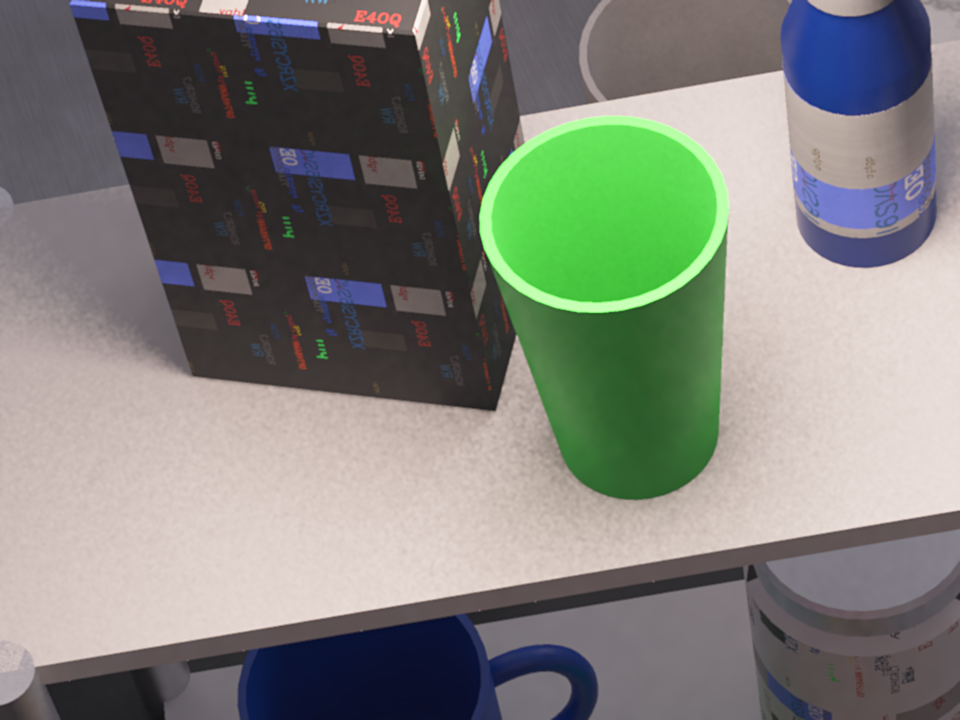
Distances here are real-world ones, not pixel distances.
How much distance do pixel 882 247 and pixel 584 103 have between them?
5.410 ft

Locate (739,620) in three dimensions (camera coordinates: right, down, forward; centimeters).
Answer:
(9.8, 9.9, 130.7)

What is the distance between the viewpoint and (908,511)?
98.2cm

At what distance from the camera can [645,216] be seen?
3.178 ft

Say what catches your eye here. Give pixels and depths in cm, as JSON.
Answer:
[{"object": "cup", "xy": [612, 245], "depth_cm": 98.0}]

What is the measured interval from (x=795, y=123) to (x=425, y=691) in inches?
14.15

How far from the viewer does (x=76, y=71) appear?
275.5cm

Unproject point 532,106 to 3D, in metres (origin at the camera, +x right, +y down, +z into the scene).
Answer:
(0.041, -0.196, 2.672)

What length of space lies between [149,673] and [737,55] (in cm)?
35.5

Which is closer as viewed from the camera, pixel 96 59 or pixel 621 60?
pixel 96 59

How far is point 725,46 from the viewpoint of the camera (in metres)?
1.42

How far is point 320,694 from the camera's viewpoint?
4.162 feet

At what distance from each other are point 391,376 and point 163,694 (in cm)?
33.4

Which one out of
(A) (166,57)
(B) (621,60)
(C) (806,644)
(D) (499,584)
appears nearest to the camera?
(A) (166,57)

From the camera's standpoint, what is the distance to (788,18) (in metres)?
0.98

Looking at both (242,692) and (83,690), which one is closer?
(242,692)

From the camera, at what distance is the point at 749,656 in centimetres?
129.7

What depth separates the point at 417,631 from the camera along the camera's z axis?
1.25 meters
